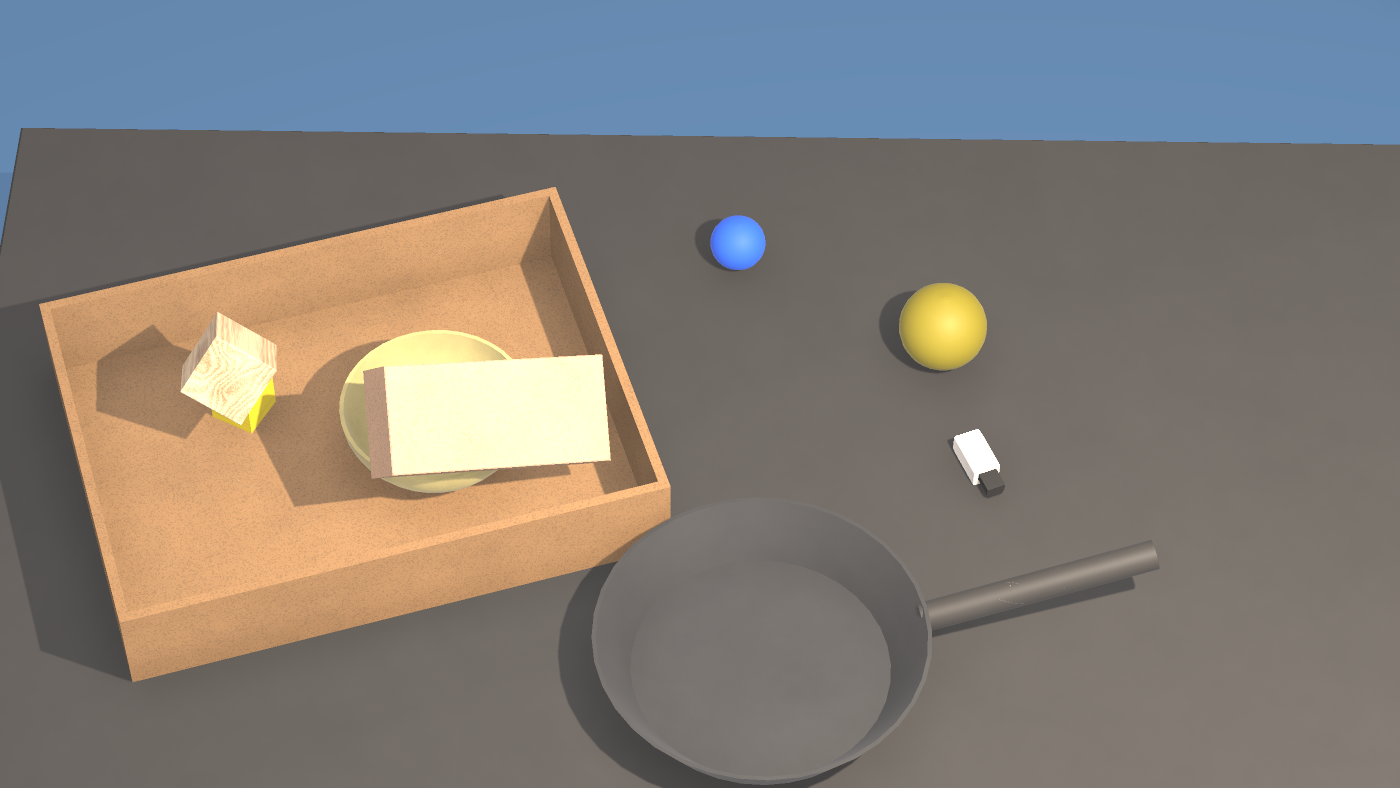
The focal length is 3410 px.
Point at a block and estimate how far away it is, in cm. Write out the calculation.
Pixel: (229, 368)
Edge pixels: (208, 406), (250, 330)
Span in pixels = √((250 − 208)² + (406 − 330)²) = 87 px
Actual span ≈ 6.5 cm
Distance from the camera = focal length × actual span ÷ span in pixels = 3410 × 6.5 ÷ 87 = 254.8 cm
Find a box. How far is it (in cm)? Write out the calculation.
Pixel: (486, 415)
Edge pixels: (367, 423), (605, 406)
Span in pixels = √((605 − 367)² + (423 − 406)²) = 239 px
Actual span ≈ 17.5 cm
Distance from the camera = focal length × actual span ÷ span in pixels = 3410 × 17.5 ÷ 239 = 249.7 cm
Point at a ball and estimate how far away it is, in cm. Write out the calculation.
Pixel: (943, 326)
Edge pixels: (899, 326), (986, 326)
Span in pixels = 986 − 899 = 87 px
Actual span ≈ 6.5 cm
Distance from the camera = focal length × actual span ÷ span in pixels = 3410 × 6.5 ÷ 87 = 254.8 cm
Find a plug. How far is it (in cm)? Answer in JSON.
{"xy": [979, 462], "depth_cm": 253.1}
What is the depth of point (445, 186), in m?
2.717
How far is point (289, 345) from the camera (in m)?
2.611
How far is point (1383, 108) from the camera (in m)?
3.975
